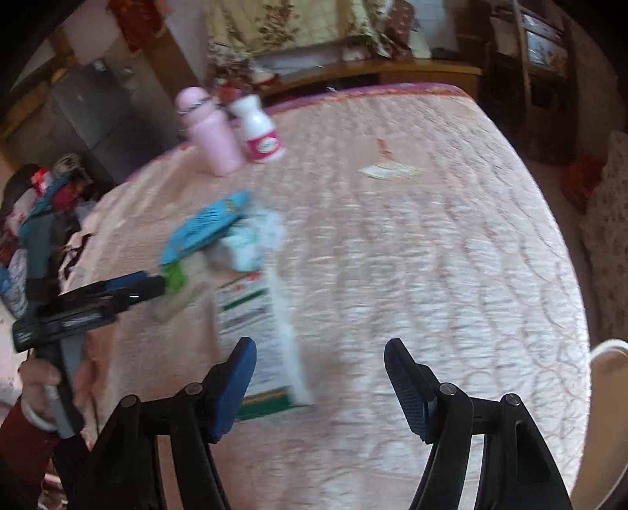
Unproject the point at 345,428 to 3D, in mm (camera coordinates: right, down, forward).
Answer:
(17, 92, 124)

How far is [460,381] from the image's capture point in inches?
4.64

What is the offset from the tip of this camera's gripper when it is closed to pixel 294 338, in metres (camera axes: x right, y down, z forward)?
(-0.018, 0.008, 0.039)

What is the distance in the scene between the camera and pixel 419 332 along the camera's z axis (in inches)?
5.66

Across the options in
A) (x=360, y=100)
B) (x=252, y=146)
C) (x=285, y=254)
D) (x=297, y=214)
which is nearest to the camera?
(x=285, y=254)

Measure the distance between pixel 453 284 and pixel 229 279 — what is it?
192mm

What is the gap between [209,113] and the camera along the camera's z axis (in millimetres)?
276

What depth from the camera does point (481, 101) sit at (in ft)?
2.902

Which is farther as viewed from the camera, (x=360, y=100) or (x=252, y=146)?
(x=360, y=100)

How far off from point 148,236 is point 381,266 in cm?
39.1

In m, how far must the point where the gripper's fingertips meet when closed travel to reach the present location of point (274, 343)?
0.044

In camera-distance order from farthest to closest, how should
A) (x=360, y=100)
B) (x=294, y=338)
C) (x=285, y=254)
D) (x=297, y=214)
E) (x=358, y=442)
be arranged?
(x=360, y=100)
(x=297, y=214)
(x=285, y=254)
(x=294, y=338)
(x=358, y=442)

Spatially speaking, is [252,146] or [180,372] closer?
[180,372]

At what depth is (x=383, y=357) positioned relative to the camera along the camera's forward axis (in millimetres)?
143

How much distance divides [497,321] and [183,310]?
0.273 m

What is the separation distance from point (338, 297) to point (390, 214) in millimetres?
91

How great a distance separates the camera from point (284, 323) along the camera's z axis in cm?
17.4

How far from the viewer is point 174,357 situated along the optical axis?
189 millimetres

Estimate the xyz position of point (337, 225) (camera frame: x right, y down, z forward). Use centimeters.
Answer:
(1.8, -4.7, 21.6)

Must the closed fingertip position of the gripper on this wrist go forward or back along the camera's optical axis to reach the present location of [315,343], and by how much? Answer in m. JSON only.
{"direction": "forward", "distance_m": 0.033}

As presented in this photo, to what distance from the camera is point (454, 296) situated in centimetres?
14.9

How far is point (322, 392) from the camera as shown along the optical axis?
0.465 ft

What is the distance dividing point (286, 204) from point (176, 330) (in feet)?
0.581

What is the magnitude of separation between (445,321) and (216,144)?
14.87 inches

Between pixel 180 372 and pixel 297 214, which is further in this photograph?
pixel 297 214

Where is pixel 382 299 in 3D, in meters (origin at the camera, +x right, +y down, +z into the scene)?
(0.045, 0.016, 0.165)

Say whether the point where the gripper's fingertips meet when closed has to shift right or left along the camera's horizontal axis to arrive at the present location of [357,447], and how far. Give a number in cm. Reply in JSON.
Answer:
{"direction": "right", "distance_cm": 2.2}
